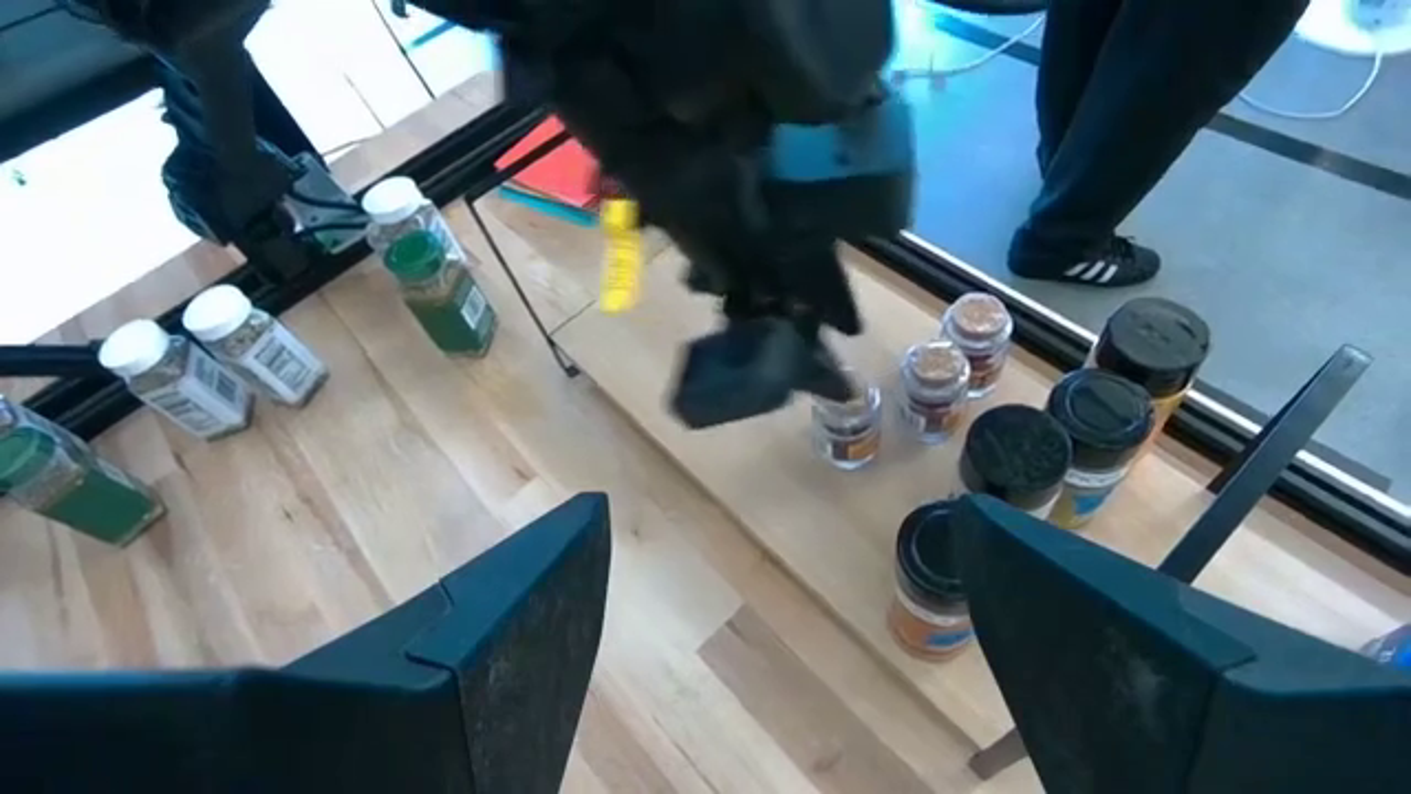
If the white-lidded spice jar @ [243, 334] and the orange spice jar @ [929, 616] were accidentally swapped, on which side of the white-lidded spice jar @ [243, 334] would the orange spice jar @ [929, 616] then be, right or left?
left

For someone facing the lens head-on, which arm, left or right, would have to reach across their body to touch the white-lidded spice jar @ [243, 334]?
left

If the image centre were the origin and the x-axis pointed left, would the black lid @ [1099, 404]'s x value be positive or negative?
negative

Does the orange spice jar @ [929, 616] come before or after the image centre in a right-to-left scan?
before

